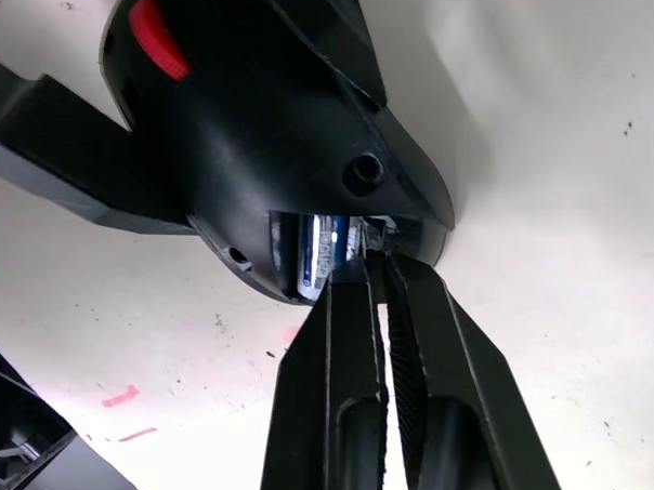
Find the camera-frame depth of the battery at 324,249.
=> 102 mm, roughly.
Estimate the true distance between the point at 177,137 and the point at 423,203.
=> My estimate is 57 mm.
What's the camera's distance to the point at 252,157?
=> Maybe 89 mm.
